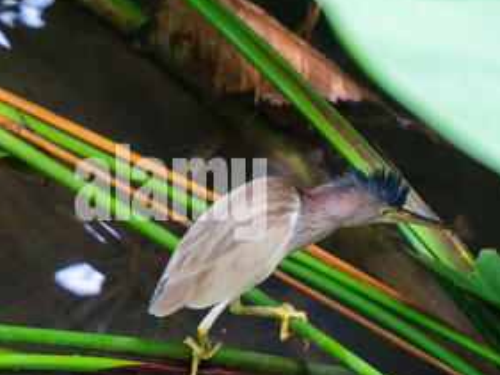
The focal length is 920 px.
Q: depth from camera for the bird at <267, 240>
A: That's 73.5 centimeters.
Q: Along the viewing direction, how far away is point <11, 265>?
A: Point <11, 265> sits about 96.9 centimeters away.
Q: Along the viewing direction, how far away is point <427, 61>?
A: 37.1 centimeters, roughly.
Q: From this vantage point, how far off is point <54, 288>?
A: Point <54, 288> sits about 94.8 centimeters away.
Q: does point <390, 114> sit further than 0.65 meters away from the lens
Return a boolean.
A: True
